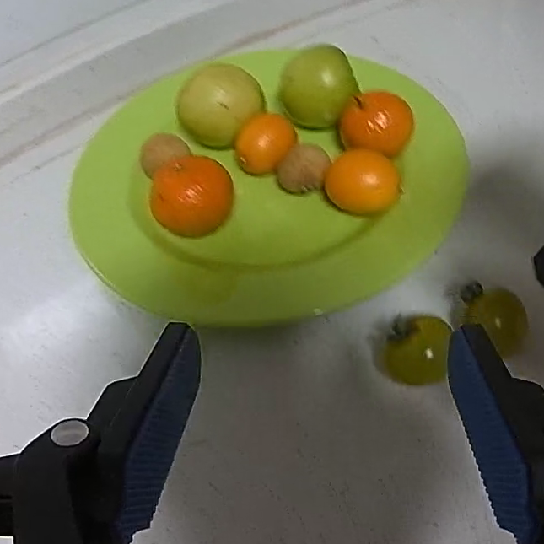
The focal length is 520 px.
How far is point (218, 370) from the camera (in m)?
0.211
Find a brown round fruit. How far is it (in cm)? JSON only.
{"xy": [304, 167], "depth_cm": 26.2}
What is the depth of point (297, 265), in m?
0.239
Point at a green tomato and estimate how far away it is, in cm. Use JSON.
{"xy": [416, 346], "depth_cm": 19.0}
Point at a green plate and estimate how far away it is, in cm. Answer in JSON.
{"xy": [289, 259], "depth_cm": 24.7}
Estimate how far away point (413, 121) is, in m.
0.300
